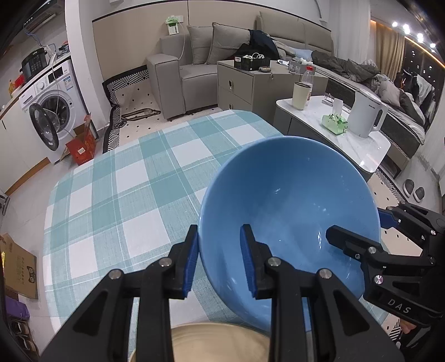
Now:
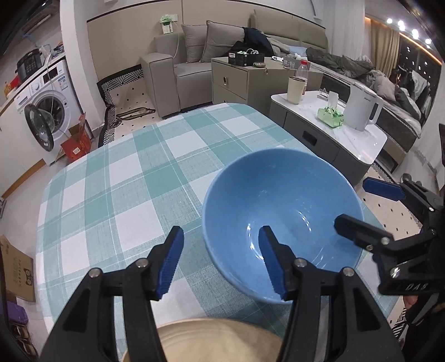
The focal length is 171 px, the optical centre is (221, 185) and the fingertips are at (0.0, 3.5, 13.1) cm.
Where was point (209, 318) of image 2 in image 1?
[212, 322]
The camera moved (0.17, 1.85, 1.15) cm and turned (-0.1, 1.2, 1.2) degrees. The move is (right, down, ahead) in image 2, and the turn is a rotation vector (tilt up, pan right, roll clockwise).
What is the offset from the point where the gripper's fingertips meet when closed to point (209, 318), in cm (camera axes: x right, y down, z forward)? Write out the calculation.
Same point in image 1: (212, 322)
Lens distortion: too large to triangulate
Estimated depth ≈ 13.2 cm
Right of the camera ≈ -1.1 cm
Down from the camera ≈ 13.3 cm
From the fingertips = (right, down, depth) - fingertips = (-1.1, 13.3, 13.2) - (0.0, 3.5, 13.1) = (-1.1, 9.8, 0.1) cm
Is that point where the fingertips would close? no
